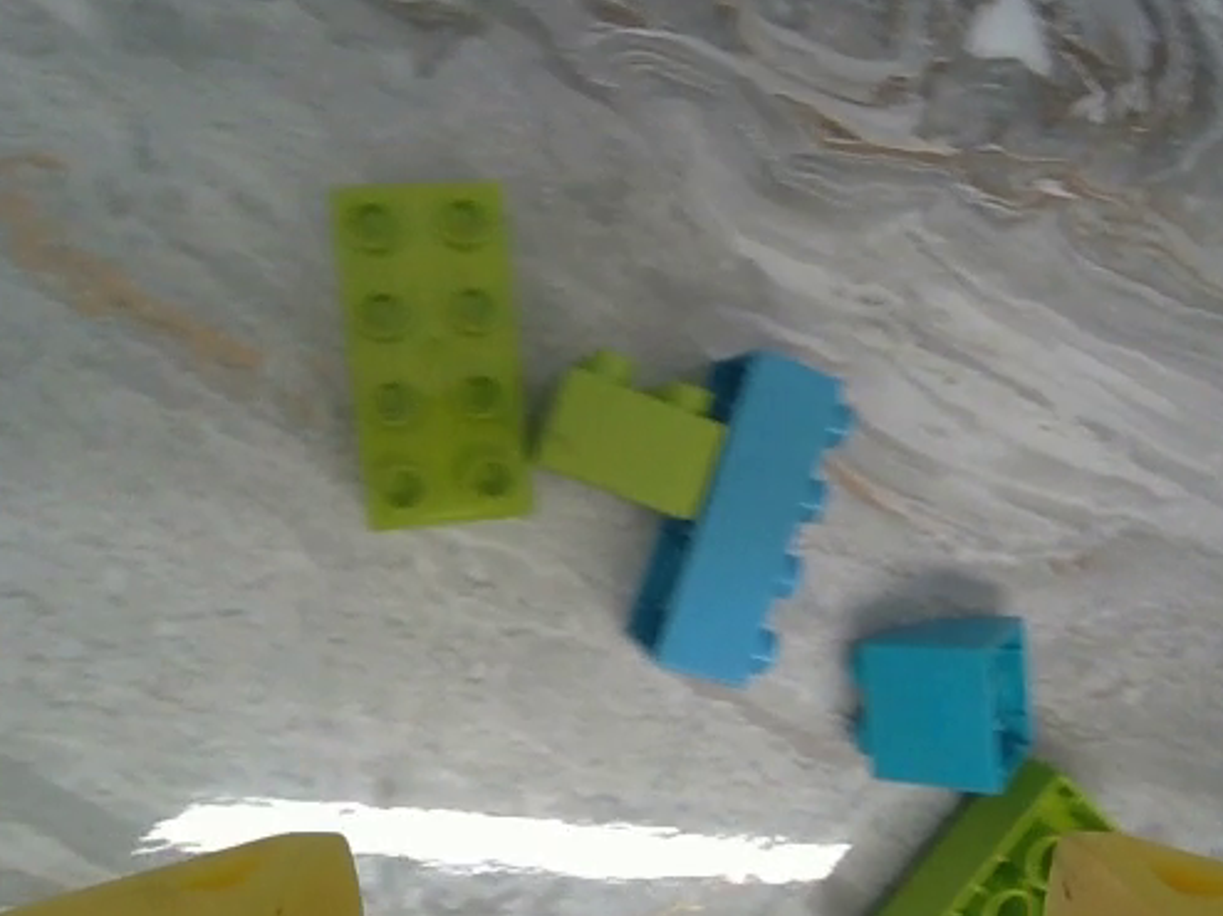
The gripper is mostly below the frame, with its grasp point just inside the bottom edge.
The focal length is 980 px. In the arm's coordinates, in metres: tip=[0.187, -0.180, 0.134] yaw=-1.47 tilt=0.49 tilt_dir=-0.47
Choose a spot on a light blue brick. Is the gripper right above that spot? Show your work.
Light blue brick: pixel (942, 682)
Going straight down, the gripper lands at: (547, 661)
Error right in the picture ≈ 0.081 m
Error up in the picture ≈ -0.004 m
Picture right, in the arm's axes = (cos(yaw), sin(yaw)) = (cos(-1.47), sin(-1.47)) = (0.101, -0.995)
Picture up, in the arm's axes = (-sin(yaw), cos(yaw)) = (0.995, 0.101)
Move = error right × picture right + error up × picture up = 0.081 × (0.101, -0.995) + (-0.004) × (0.995, 0.101) = (0.004, -0.081) m
Target = tip + move = (0.187, -0.180) + (0.004, -0.081) = (0.191, -0.261) m
Length of the move = √(0.004² + (-0.081)²) = 0.081 m
Lined up (within 0.02 m)? 0.081 ≥ 0.02, so no
